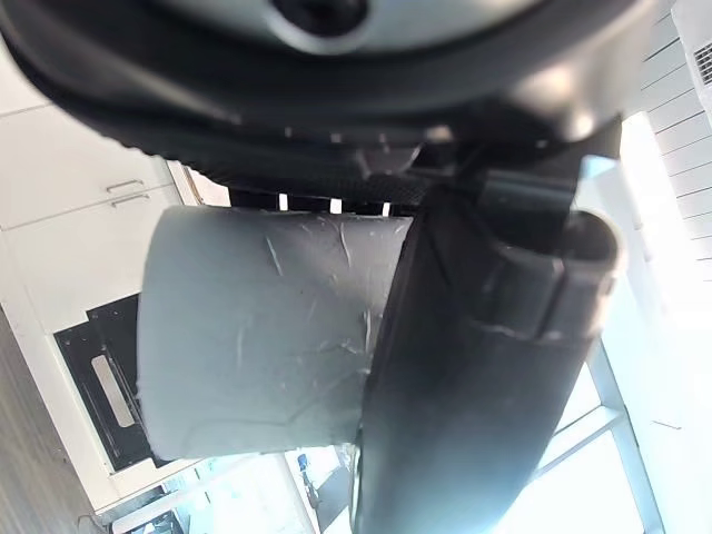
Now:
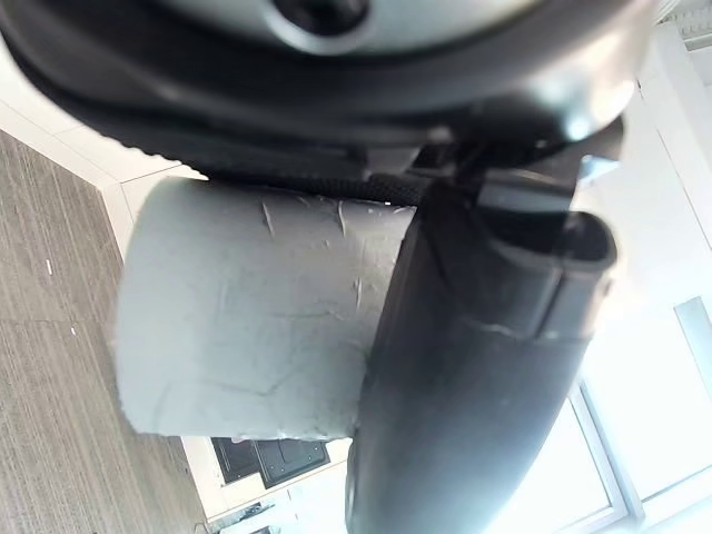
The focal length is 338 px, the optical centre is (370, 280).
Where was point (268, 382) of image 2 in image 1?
moved
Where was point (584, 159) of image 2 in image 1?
on the gripper
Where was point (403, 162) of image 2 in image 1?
on the gripper
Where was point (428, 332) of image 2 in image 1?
on the gripper
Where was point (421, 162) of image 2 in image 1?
on the gripper
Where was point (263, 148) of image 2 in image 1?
on the gripper
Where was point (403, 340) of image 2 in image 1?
on the gripper
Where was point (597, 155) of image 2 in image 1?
on the gripper
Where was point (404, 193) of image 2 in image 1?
on the gripper
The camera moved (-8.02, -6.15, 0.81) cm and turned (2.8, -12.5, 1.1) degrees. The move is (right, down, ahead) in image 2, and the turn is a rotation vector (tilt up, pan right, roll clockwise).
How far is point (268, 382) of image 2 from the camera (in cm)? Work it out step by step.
In image 1: it moved, so can't triangulate
Depth by eye ~ 8.3 cm
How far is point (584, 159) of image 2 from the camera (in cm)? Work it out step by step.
In image 1: it moves with the camera, so can't triangulate
Depth by eye ~ 5.5 cm
